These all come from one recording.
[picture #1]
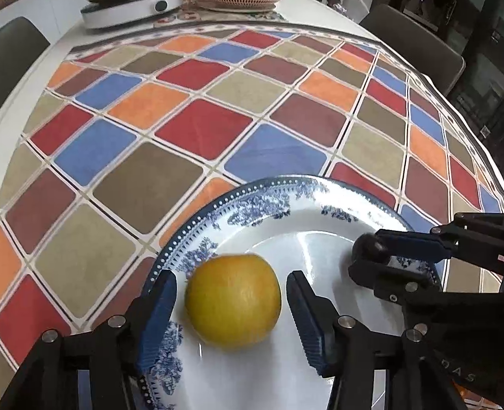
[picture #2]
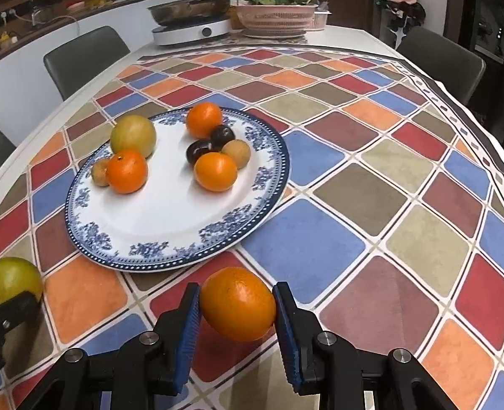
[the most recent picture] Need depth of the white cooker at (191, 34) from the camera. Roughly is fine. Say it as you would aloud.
fifty-eight centimetres
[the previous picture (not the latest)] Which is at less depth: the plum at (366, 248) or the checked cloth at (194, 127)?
the plum
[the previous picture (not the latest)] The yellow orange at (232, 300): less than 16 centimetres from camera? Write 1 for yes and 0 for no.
1
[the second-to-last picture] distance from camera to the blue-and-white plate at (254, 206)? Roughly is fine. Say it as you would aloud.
sixteen centimetres
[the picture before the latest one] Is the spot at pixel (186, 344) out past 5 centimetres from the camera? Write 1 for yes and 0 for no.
1
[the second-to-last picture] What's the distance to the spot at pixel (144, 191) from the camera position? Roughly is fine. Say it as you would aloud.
seventeen centimetres
